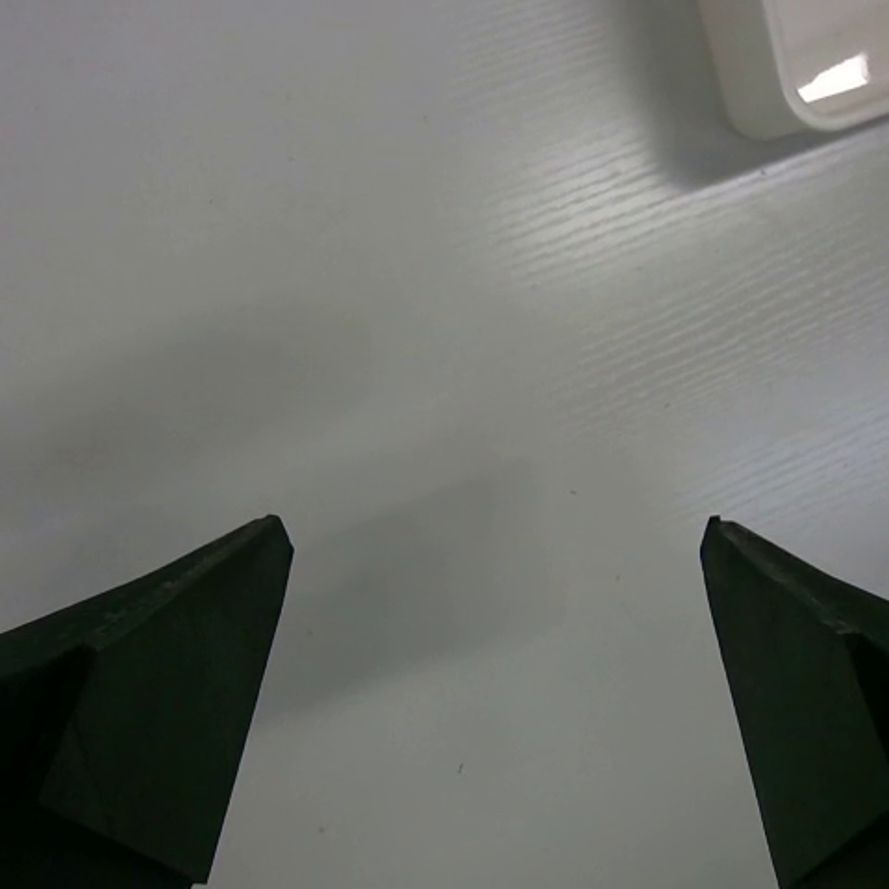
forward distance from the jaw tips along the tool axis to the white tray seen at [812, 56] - 18cm
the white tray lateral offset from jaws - Right: 11cm
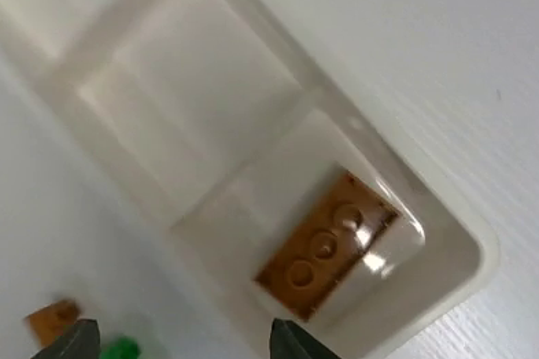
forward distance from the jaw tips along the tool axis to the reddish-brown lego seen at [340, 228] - 8cm
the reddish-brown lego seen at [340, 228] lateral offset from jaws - Right: 7cm
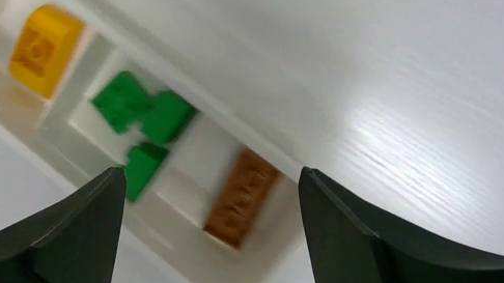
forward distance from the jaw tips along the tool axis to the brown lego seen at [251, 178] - 7cm
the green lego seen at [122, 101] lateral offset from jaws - Left: 6cm
